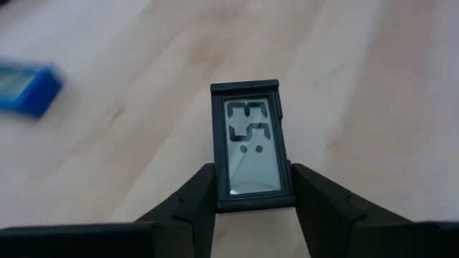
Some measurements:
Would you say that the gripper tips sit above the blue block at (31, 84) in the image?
no
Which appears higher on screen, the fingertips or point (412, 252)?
the fingertips
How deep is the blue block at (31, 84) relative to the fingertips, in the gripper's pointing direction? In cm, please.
5.2
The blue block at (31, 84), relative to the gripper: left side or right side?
left
